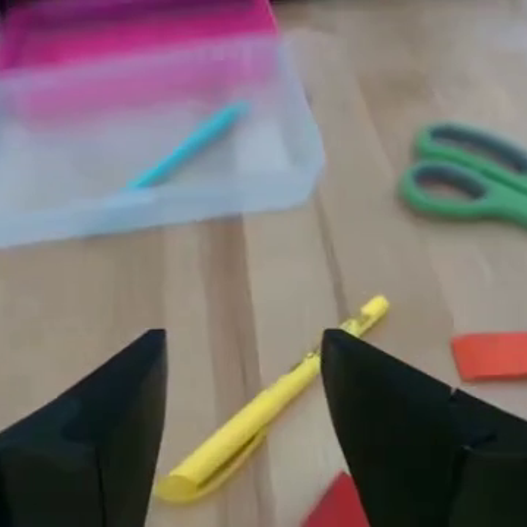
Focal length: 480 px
<question>Are the gripper and the teal pen @ (211, 131) aligned to within 0.016 metres? Return JSON.</question>
<answer>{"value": false}</answer>
<question>Determine the left-right offset of the yellow highlighter @ (204, 470) from the fingertips. Report lengths in meters. Return JSON. Use signs: + is right.</question>
<answer>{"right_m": -0.008}</answer>
<question>If the end effector travels 0.031 metres straight along where it's pointed, does it stop short of the yellow highlighter @ (204, 470)? Return JSON.</question>
<answer>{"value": true}</answer>
<question>How far past the fingertips, in the pointing direction, is the teal pen @ (211, 131), in meters? Return JSON.</question>
<answer>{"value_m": 0.238}</answer>
<question>Seen from my wrist camera, is the yellow highlighter @ (204, 470) above or below my line, and how far, in meters? Return JSON. Count down as positive.</question>
<answer>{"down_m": 0.087}</answer>
